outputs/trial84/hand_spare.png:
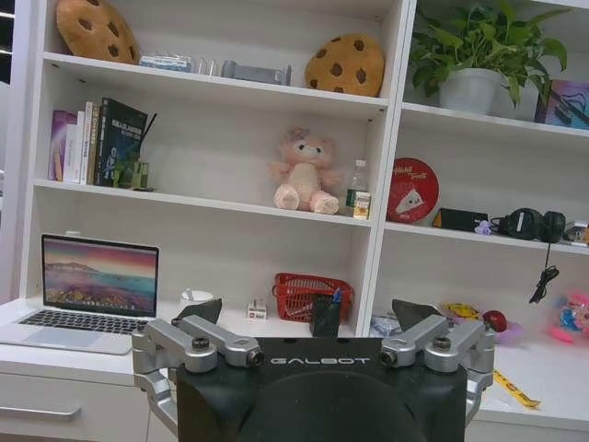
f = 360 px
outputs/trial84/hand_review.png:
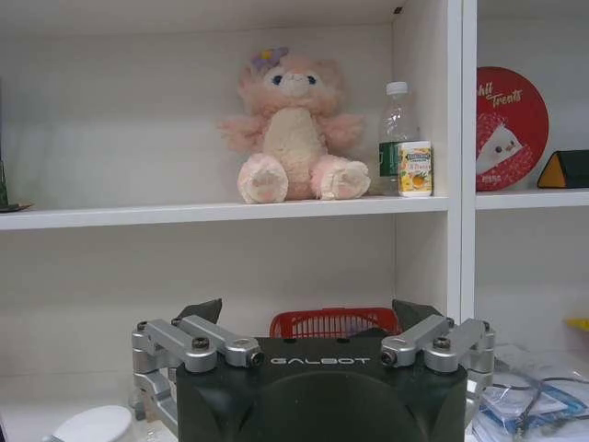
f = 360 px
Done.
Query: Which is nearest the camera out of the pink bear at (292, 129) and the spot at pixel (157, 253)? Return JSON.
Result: {"result": "pink bear at (292, 129)"}
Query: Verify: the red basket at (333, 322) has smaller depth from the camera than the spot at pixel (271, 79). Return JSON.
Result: {"result": false}
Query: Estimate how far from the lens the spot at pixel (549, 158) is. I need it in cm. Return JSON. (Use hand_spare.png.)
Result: {"result_cm": 128.3}
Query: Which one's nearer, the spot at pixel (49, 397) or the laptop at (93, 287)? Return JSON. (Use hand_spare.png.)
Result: {"result": "spot at pixel (49, 397)"}
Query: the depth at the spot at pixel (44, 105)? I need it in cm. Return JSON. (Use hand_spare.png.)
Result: {"result_cm": 99.3}
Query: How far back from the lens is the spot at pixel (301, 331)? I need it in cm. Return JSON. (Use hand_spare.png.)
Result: {"result_cm": 105.3}
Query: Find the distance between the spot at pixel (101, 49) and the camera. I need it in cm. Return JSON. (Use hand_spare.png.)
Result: {"result_cm": 100.5}
